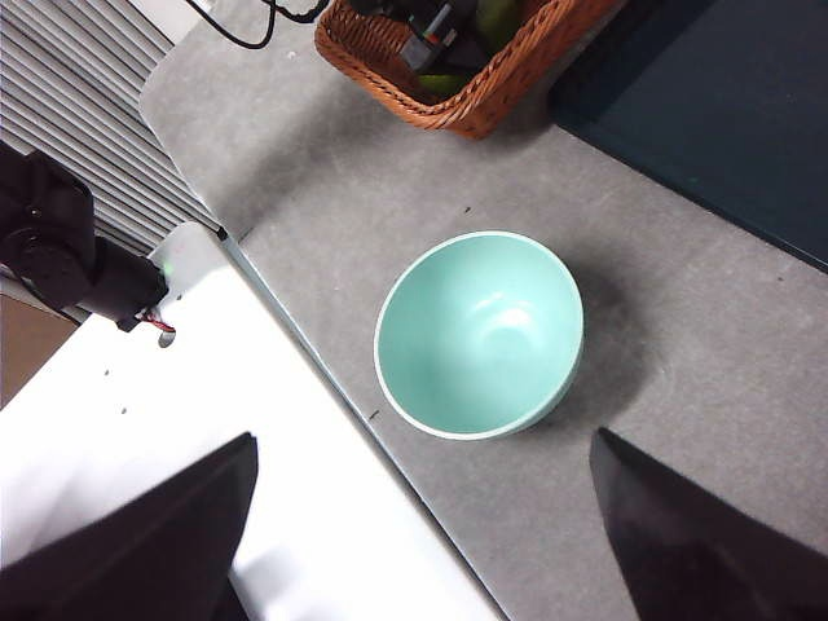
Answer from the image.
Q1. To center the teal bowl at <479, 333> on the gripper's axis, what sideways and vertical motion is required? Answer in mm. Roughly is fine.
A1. right 35; down 77

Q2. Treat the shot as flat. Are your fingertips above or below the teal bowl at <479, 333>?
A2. below

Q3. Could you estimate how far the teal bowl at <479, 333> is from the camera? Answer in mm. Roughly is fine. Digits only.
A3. 371

